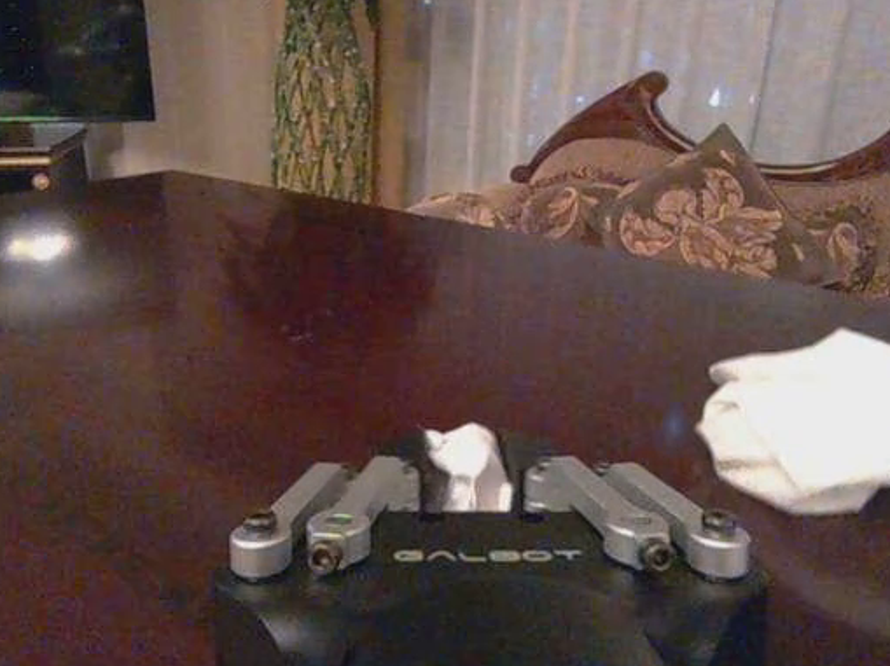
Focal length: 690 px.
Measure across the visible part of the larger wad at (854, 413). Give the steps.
True size ≈ 5.8 cm
Edges: (843, 513), (864, 336)
Size in pixels = sqrt((864 - 843)^2 + (513 - 336)^2) = 178 px
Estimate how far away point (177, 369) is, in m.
0.294
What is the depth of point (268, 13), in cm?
285.0
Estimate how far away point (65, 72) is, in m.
2.081
